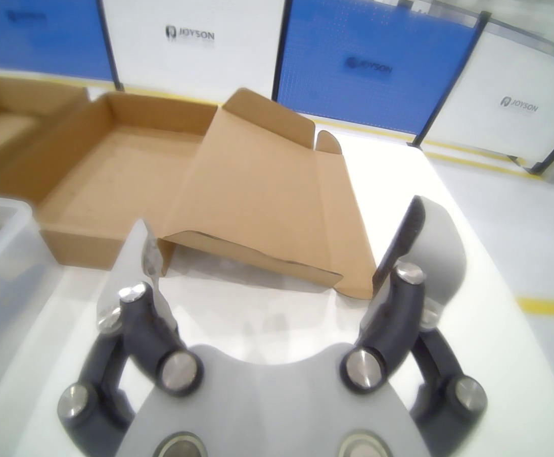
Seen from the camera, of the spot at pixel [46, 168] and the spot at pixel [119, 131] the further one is the spot at pixel [119, 131].
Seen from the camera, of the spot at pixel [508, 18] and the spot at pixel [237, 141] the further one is the spot at pixel [508, 18].
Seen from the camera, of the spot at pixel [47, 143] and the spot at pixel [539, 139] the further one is the spot at pixel [539, 139].
